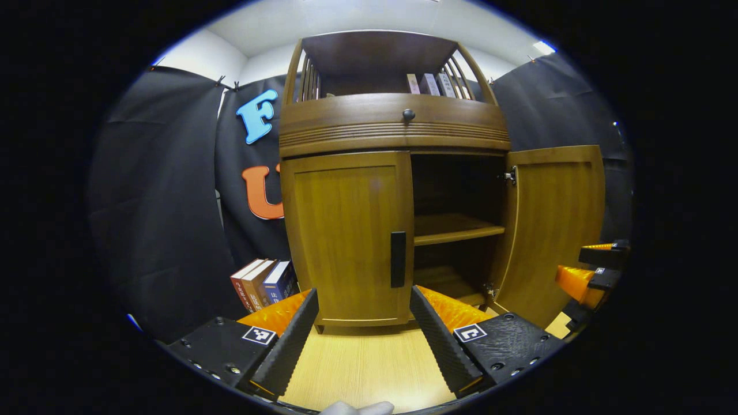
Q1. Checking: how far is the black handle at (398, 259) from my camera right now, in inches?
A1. 13.8

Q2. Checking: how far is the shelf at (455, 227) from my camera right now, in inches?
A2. 17.3

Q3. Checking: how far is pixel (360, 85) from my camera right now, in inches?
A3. 24.8

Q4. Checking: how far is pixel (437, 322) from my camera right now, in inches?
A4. 3.4

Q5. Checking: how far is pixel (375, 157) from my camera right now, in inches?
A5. 13.1

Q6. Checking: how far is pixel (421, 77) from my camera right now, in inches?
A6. 20.2

